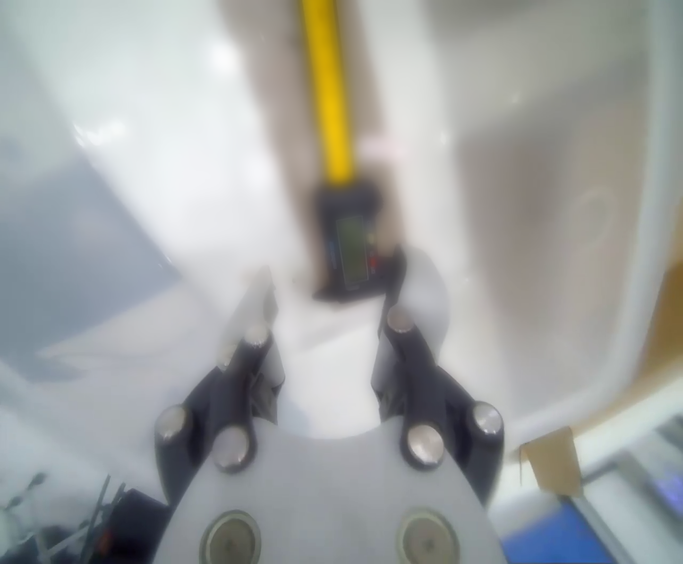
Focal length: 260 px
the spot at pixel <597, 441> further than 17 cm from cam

Yes

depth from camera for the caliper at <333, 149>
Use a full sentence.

The distance from the camera to the caliper at <333, 149> comes out to 12.5 cm.

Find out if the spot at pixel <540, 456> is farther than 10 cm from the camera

Yes

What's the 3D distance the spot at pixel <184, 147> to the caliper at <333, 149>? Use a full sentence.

The estimated distance from the caliper at <333, 149> to the spot at pixel <184, 147> is 7.5 cm.

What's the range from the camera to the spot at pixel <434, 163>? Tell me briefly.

The depth of the spot at pixel <434, 163> is 14.3 cm.

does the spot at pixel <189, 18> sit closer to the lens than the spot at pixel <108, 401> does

Yes

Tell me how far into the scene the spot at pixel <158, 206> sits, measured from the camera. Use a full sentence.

The image puts the spot at pixel <158, 206> at a depth of 13.7 cm.

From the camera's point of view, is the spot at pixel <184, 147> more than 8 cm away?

Yes

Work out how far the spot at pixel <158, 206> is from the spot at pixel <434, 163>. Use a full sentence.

The distance of the spot at pixel <158, 206> from the spot at pixel <434, 163> is about 15.5 cm.

